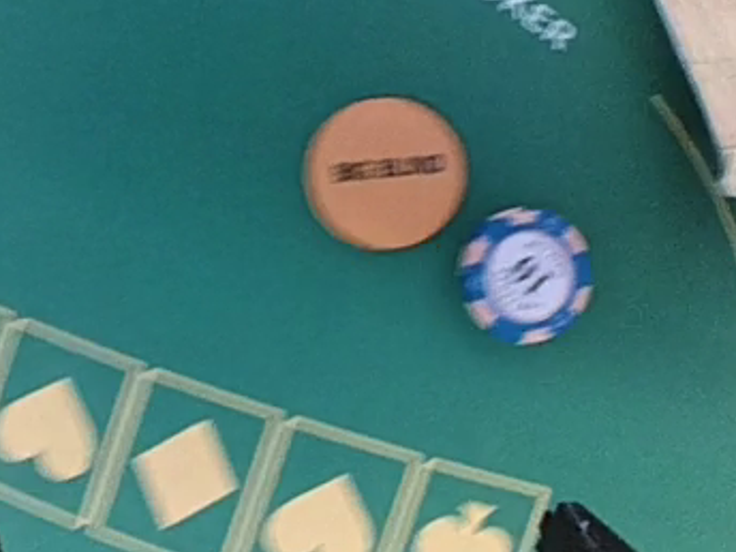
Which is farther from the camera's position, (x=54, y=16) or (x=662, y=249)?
(x=662, y=249)

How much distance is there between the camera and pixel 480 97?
242 millimetres

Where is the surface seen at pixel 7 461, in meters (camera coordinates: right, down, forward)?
(-0.111, 0.061, 0.209)

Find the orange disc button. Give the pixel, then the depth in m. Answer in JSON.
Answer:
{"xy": [388, 172], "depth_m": 0.232}

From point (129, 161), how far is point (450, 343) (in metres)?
0.117

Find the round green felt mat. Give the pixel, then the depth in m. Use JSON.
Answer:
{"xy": [242, 1], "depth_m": 0.234}

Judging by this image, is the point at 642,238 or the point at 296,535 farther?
the point at 642,238

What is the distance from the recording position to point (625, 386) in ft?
0.785

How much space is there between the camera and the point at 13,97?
22.0 centimetres

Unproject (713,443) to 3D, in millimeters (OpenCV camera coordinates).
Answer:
(124, 62, 242)

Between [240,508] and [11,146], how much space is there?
5.42 inches

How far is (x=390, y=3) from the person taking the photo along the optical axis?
24.1 centimetres

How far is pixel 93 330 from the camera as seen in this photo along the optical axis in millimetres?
218

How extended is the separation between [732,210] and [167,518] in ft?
0.726

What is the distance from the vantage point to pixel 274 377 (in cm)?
22.4

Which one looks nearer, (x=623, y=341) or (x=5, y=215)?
(x=5, y=215)

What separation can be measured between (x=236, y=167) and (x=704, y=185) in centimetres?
16.7

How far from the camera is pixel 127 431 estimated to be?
0.216m

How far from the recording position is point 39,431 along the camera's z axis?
8.34 inches
